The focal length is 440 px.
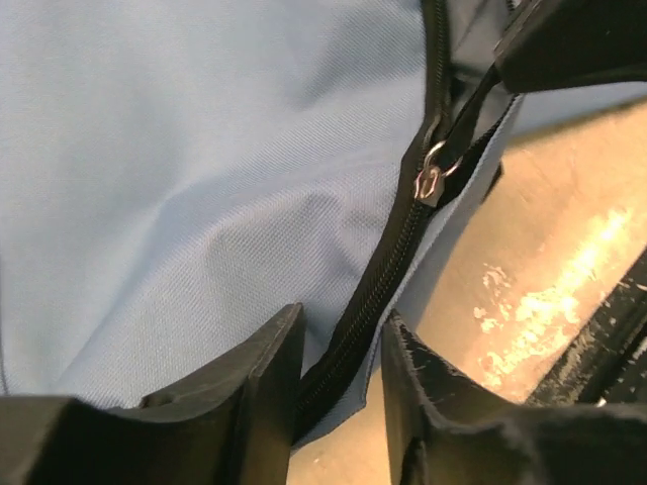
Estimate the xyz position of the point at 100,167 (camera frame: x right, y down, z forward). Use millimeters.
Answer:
(-89, -30, 182)

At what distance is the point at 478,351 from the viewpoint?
0.734 feet

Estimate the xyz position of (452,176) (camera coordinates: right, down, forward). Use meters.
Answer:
(0.042, -0.022, 0.140)

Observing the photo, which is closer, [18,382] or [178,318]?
[178,318]

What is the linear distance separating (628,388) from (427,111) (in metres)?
0.179

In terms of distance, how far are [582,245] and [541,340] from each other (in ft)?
0.186

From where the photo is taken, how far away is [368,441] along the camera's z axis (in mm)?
224

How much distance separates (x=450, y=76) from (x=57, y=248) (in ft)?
0.542

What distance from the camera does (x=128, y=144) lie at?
183mm

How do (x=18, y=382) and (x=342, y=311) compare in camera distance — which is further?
(x=18, y=382)

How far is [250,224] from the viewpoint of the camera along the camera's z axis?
0.481 ft

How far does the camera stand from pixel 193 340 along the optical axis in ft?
0.481

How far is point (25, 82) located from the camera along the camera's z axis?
0.181 m

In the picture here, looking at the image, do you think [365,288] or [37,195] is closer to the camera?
[365,288]

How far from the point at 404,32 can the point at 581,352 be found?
0.596ft

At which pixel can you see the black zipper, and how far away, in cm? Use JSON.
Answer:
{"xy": [385, 272], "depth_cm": 13.8}

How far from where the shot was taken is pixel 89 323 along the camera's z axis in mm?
175

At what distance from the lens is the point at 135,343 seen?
0.484 ft
